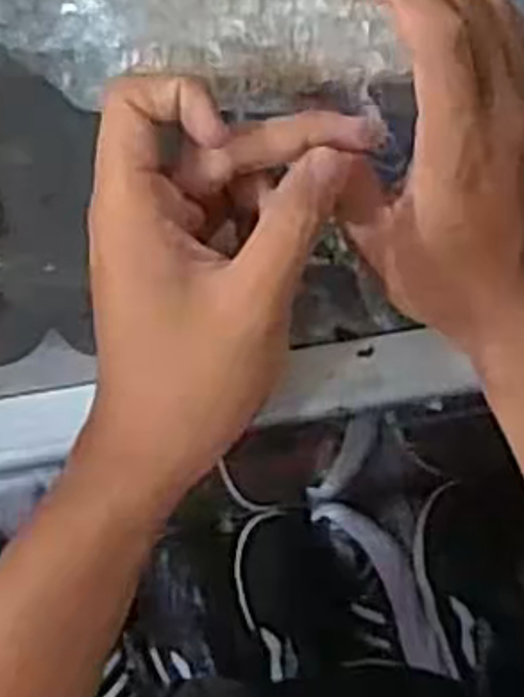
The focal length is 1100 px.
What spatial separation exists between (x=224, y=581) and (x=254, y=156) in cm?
86.8

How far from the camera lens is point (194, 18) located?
39.2cm

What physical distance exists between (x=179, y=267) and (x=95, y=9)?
0.10 metres

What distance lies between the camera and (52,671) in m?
0.40

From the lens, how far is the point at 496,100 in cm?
39.5

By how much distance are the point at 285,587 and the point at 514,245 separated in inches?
32.72

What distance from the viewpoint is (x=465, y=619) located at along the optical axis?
1.16 metres

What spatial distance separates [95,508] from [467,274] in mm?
160

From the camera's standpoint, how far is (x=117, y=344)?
38.1 cm

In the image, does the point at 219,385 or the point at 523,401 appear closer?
the point at 219,385

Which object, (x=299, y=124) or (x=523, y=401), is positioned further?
(x=523, y=401)

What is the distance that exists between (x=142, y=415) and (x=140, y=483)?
0.95 inches

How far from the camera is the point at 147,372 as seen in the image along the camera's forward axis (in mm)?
378

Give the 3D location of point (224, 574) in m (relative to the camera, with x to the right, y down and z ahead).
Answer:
(-0.039, 0.235, 1.206)

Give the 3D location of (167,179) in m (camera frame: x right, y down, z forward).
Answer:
(-0.034, -0.061, 0.391)

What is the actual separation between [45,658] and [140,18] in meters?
0.22

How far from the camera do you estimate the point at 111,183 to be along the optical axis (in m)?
0.37

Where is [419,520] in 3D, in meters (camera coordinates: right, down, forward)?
(0.165, 0.178, 1.186)

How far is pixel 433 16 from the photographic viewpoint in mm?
372

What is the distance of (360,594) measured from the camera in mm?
1192
